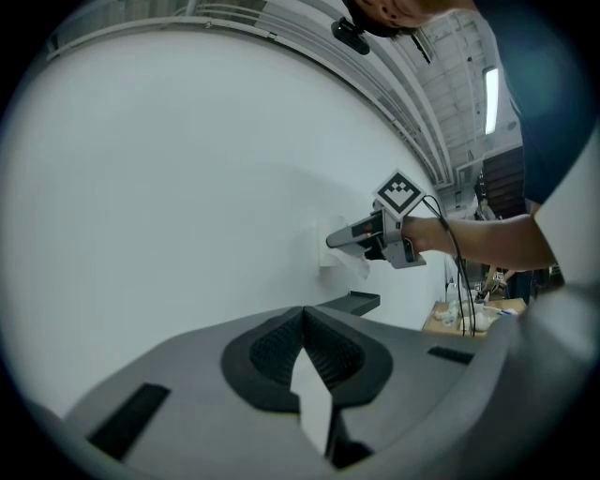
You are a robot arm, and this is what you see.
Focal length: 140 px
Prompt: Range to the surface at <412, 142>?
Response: ~123.7 centimeters

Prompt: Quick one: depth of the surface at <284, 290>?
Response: ~25.9 centimeters

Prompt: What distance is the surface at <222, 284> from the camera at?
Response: ~20.6 centimeters

